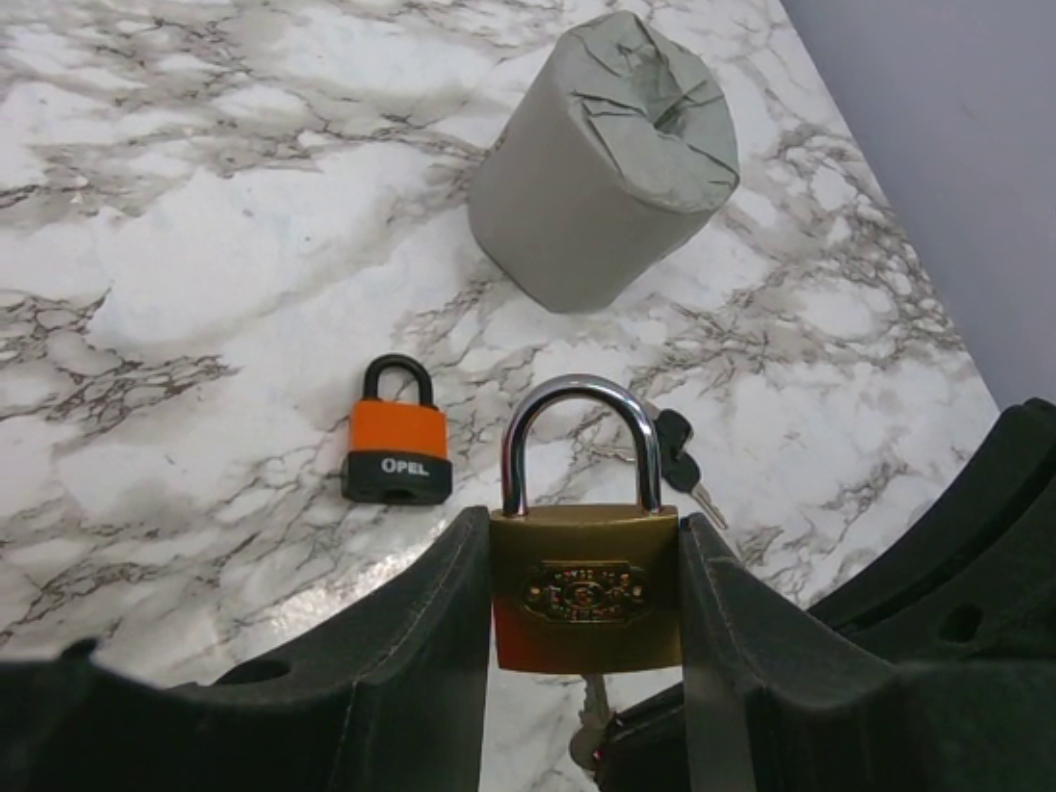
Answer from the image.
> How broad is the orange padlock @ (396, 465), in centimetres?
~4.2 centimetres
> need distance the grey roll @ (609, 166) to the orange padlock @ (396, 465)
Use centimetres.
~16.0 centimetres
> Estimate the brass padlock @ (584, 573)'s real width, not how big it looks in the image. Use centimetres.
~3.4 centimetres
